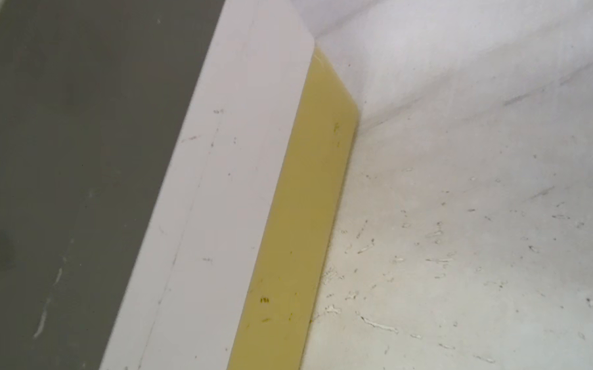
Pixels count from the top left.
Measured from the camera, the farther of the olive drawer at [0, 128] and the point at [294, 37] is the point at [294, 37].
